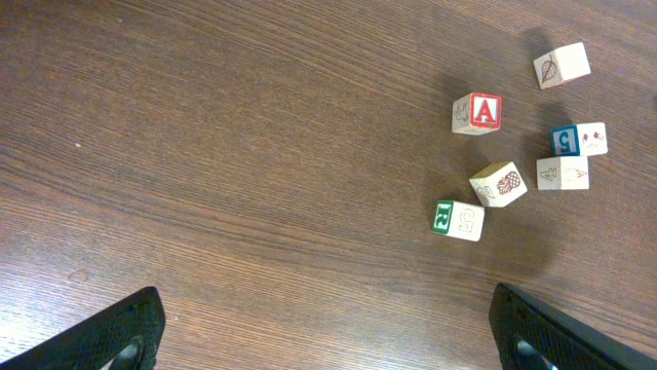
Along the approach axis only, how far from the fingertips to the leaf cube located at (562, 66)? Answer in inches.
10.2
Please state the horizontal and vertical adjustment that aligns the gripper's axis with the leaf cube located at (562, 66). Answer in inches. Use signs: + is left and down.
(-8.7, -1.4)
